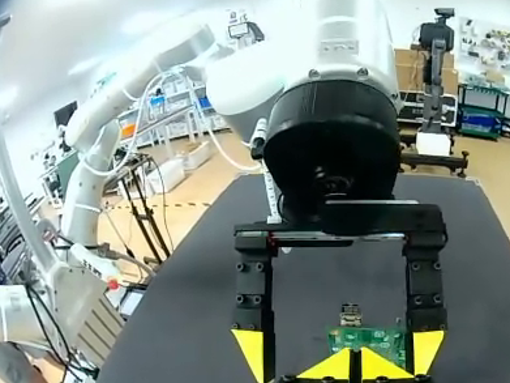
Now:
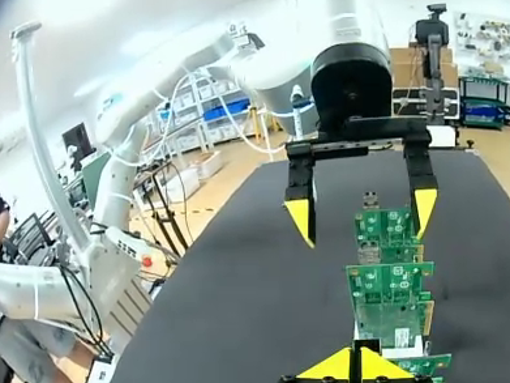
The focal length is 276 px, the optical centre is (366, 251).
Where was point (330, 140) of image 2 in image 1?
[298, 228]
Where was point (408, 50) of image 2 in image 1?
[410, 52]
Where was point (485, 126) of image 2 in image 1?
[481, 135]
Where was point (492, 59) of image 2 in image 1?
[494, 68]
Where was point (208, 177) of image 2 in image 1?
[194, 167]
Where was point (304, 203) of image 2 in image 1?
[256, 331]
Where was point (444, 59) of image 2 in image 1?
[445, 65]
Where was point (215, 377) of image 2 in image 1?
out of view
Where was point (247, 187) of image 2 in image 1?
[220, 205]
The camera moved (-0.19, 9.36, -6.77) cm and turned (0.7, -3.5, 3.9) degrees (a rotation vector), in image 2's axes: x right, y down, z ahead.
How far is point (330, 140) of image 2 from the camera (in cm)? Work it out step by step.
Same point in image 1: (298, 228)
Lens distortion: too large to triangulate
Depth ≈ 24.3 cm
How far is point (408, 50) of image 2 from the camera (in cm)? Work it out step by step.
Same point in image 1: (410, 52)
Lens distortion: too large to triangulate
Depth ≈ 260.5 cm
